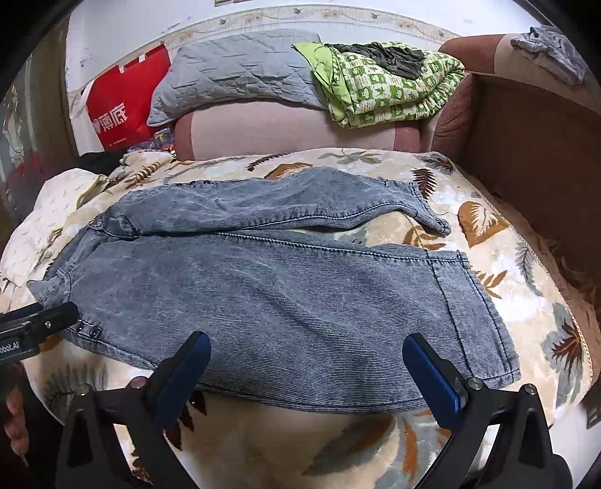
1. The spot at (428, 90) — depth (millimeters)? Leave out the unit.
436
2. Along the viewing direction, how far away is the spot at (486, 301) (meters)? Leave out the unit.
0.19
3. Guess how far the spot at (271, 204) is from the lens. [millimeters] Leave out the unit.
314
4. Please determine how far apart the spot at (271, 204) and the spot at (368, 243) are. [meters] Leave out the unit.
0.14
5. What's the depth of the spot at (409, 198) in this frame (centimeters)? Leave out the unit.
35
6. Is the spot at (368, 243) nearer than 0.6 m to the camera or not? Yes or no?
yes
